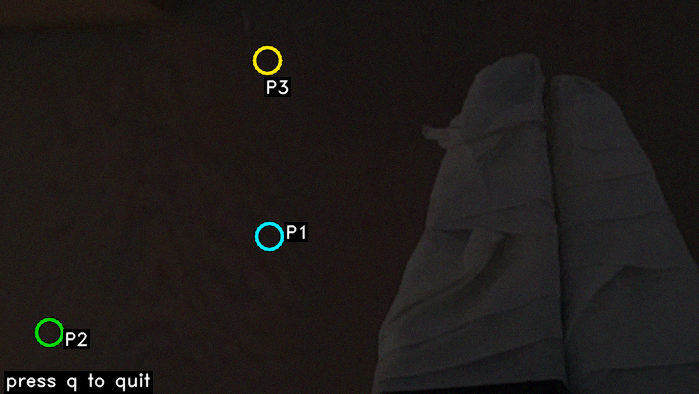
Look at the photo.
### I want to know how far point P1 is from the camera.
In camera coordinates, point P1 has a depth of 62.5 cm.

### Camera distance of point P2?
From the viewpoint of this photo, point P2 is 65.2 cm away.

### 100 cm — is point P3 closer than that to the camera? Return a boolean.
True

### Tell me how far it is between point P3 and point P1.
The real-world distance between point P3 and point P1 is approximately 12.5 cm.

